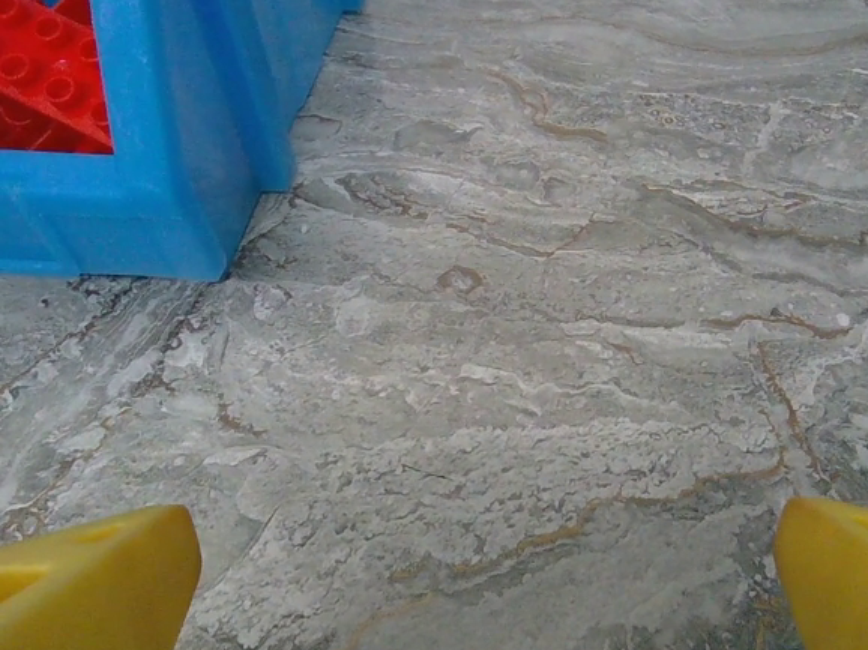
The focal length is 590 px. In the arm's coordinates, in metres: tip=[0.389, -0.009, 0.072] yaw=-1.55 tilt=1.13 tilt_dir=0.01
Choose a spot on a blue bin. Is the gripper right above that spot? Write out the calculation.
Blue bin: pixel (212, 35)
Going straight down, the gripper lands at: (488, 612)
Offset right in the picture: about -0.074 m
Offset up in the picture: about 0.131 m
Picture right, in the arm's axes = (cos(yaw), sin(yaw)) = (cos(-1.55), sin(-1.55)) = (0.021, -1.000)
Picture up, in the arm's axes = (-sin(yaw), cos(yaw)) = (1.000, 0.021)
Move = offset right * picture right + offset up * picture up = -0.074 * (0.021, -1.000) + 0.131 * (1.000, 0.021) = (0.129, 0.077) m
Goal = tip + move = (0.389, -0.009) + (0.129, 0.077) = (0.518, 0.068) m
Length of the move = sqrt(0.129^2 + 0.077^2) = 0.150 m
Lined up (within 0.02 m)? 0.150 >= 0.02, so no
